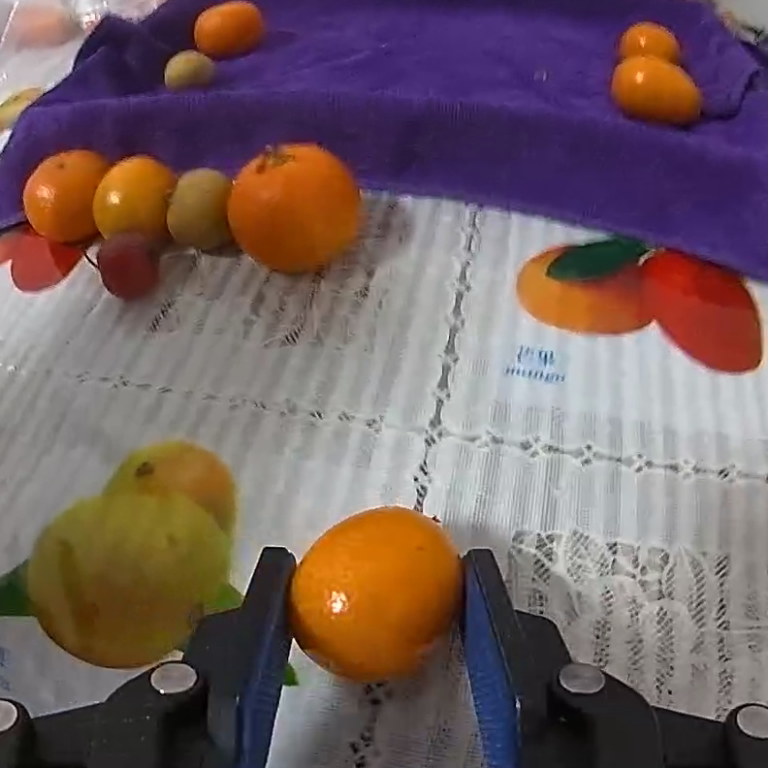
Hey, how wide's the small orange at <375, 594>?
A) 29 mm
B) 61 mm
A
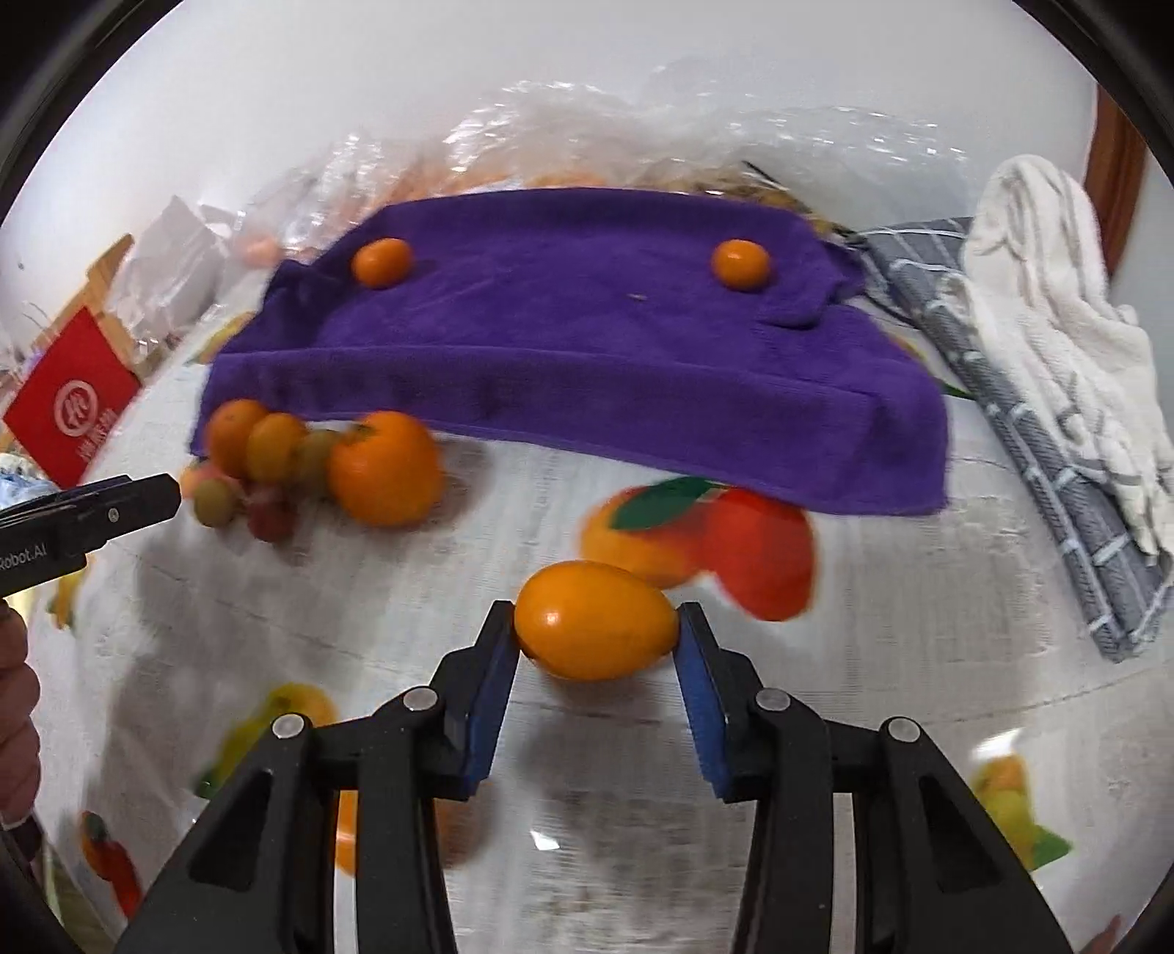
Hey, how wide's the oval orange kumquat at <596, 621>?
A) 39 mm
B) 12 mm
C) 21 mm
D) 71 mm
A
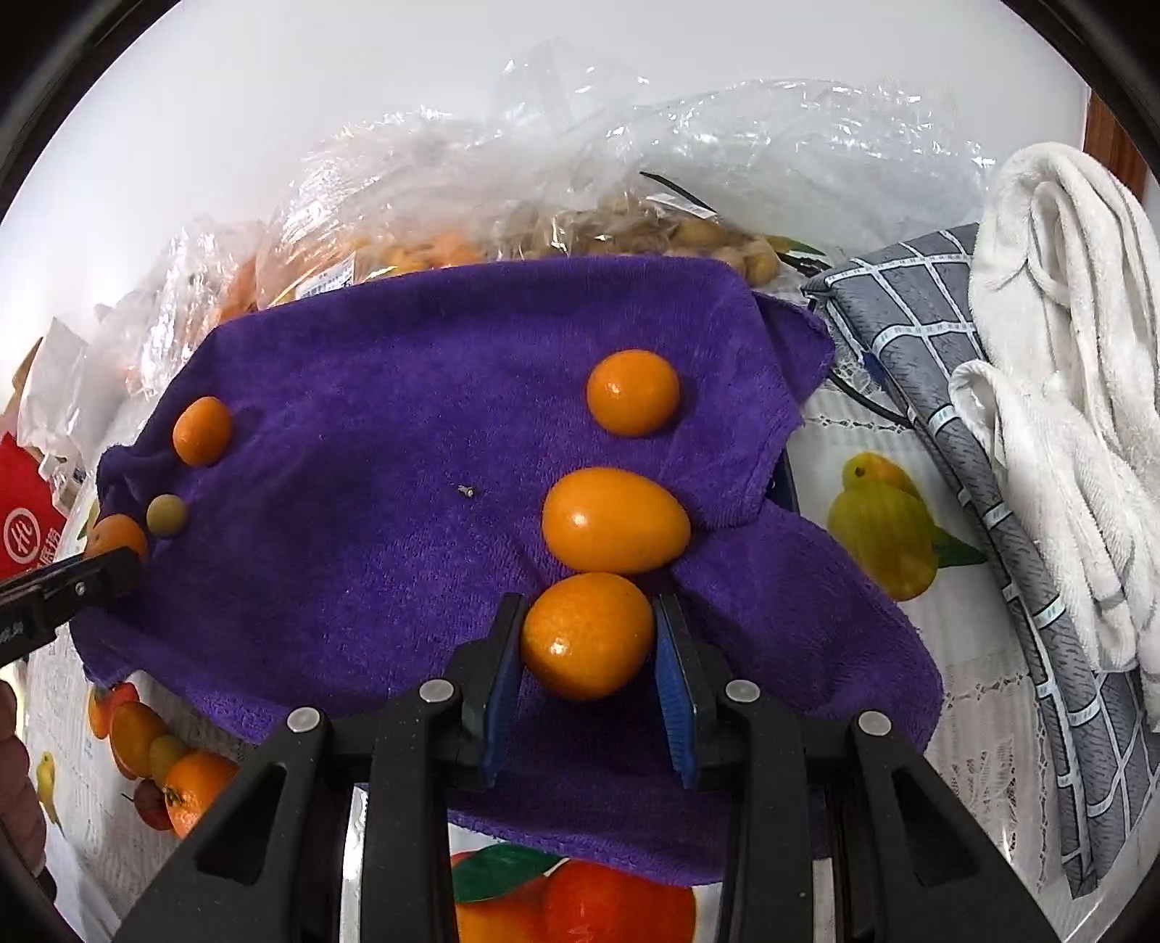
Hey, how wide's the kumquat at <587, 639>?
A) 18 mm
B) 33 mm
B
